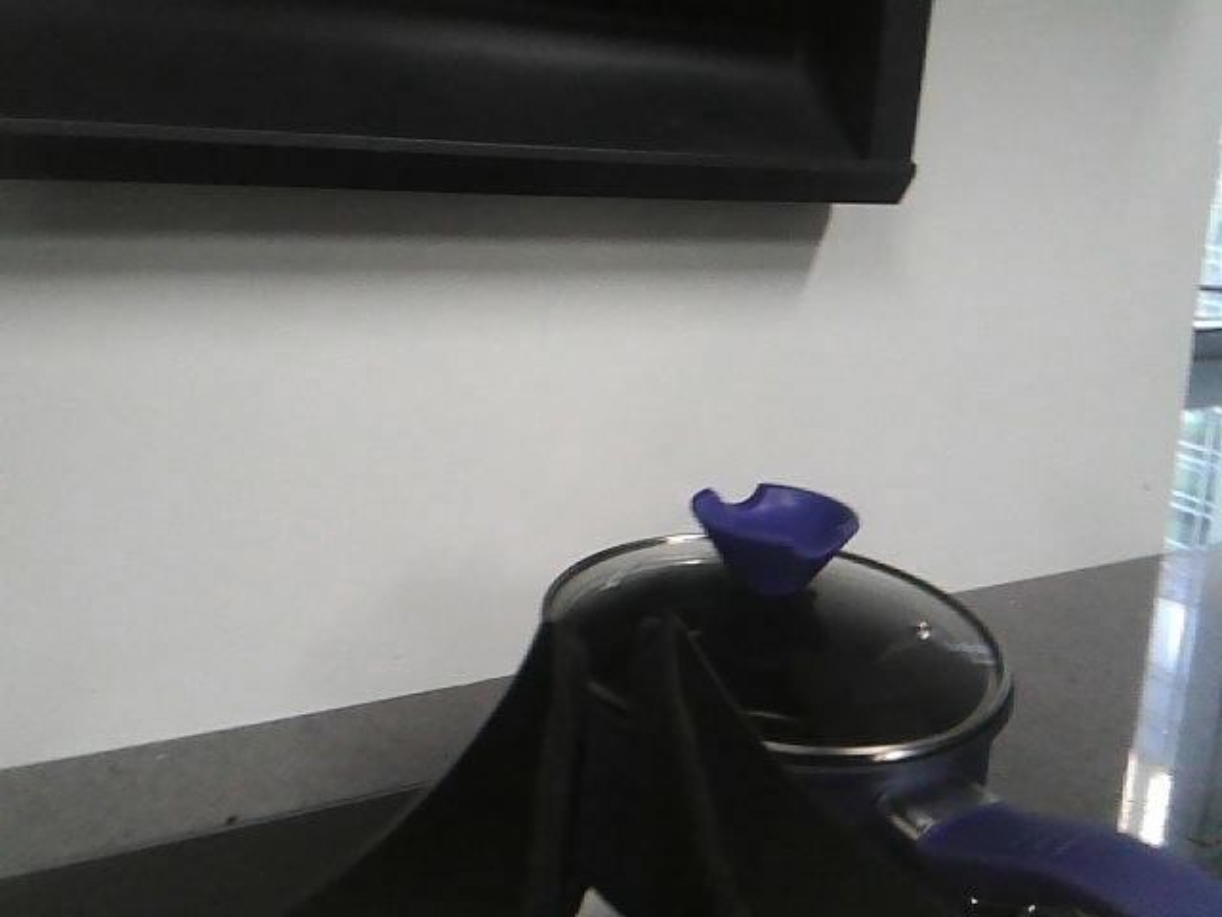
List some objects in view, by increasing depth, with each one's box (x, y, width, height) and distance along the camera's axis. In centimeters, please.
1. blue cooking pan: [544, 485, 678, 432]; 29.2 cm
2. glass pot lid: [542, 535, 468, 225]; 33.2 cm
3. black range hood: [0, 0, 930, 203]; 54.8 cm

